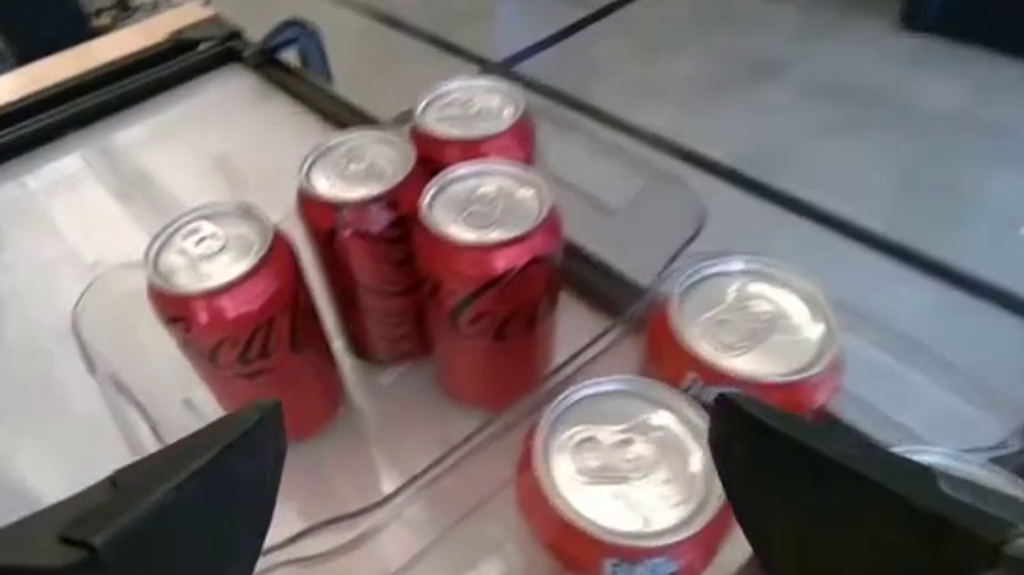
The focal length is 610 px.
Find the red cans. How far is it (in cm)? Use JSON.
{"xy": [485, 273], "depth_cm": 24.6}
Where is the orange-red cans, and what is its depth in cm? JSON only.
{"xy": [626, 468], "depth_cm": 18.1}
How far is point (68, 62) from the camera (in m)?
0.663
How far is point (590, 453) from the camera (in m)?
0.185
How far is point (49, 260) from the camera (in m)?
0.459
